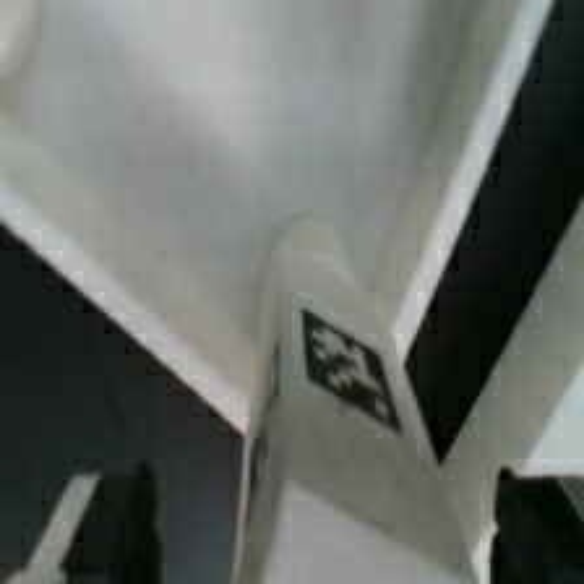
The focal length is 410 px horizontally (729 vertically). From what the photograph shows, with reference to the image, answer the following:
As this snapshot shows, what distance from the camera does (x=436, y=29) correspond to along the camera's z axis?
134 mm

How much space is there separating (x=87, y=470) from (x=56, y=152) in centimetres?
7.1

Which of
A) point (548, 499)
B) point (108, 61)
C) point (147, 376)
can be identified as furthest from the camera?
point (147, 376)

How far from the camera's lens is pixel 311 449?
0.205 ft

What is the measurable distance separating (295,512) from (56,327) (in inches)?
5.06

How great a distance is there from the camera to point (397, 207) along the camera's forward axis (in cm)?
14.5

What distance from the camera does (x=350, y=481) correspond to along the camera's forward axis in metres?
0.061

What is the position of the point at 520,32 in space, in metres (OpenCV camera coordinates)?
(0.062, -0.040, 0.114)

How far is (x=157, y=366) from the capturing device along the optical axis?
155mm

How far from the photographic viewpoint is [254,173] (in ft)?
0.460

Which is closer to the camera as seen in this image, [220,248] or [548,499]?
[548,499]

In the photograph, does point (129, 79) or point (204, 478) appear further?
point (204, 478)

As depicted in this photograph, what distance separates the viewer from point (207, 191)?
0.461 ft

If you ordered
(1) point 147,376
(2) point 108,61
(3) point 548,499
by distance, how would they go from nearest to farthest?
1. (3) point 548,499
2. (2) point 108,61
3. (1) point 147,376

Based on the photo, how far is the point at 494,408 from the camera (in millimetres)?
154

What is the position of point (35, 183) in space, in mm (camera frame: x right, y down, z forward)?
(-77, -17, 122)

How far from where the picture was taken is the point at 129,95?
0.133m

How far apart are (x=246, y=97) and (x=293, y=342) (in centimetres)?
6.8

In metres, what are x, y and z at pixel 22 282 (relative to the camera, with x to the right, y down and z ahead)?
(-0.097, -0.001, 0.146)

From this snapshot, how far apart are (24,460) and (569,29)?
0.216 metres

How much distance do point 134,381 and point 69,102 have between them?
0.195 ft

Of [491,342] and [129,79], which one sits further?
[491,342]

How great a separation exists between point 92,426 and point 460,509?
0.459ft
